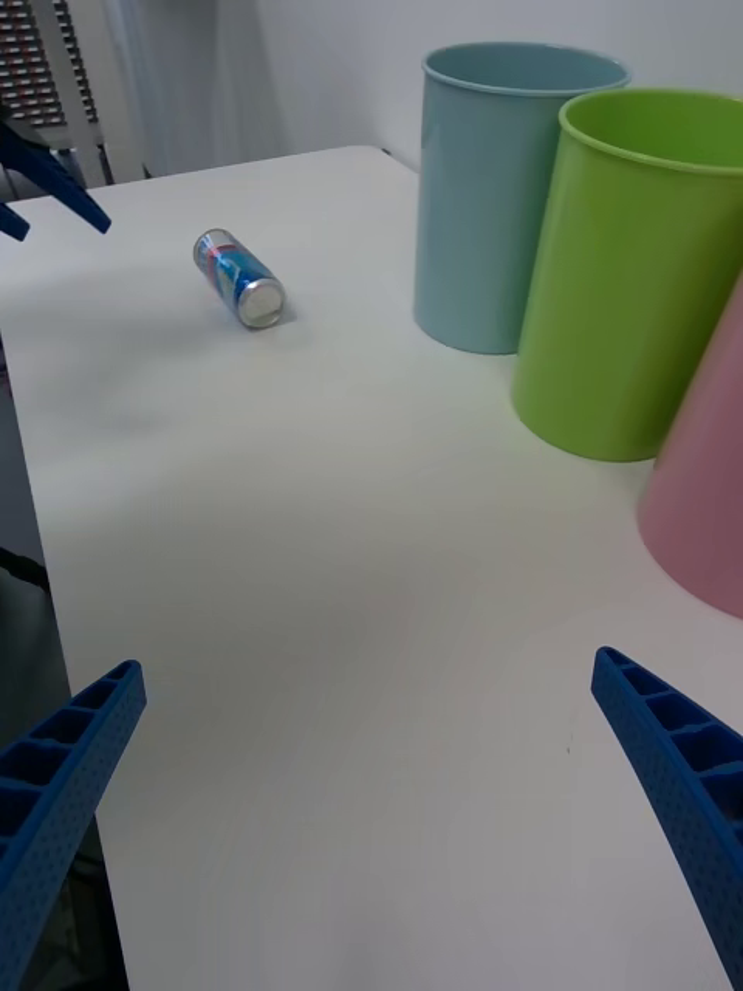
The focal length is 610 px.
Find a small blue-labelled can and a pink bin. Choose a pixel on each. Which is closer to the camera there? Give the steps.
Small blue-labelled can: at (240, 279), depth: about 56.2 cm
Pink bin: at (703, 480), depth: about 35.8 cm
Compare the depths: 35.8 < 56.2
Closer to the camera: pink bin
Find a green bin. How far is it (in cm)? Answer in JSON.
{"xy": [633, 270], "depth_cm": 37.1}
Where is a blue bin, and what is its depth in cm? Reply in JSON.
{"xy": [505, 188], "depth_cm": 46.0}
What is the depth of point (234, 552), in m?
0.414
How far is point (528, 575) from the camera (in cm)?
40.5
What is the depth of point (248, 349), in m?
0.580
